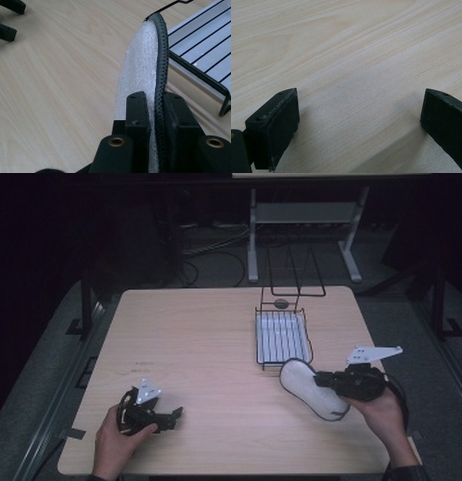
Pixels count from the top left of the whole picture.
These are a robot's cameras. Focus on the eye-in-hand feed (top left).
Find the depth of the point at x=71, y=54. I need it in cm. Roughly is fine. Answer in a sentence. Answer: The camera sees the point at x=71, y=54 at a depth of 32 cm.
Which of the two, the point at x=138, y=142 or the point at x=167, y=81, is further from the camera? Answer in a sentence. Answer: Looking at the point at x=138, y=142 and the point at x=167, y=81, the one further back is the point at x=167, y=81.
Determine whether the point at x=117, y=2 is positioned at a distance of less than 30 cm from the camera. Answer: no
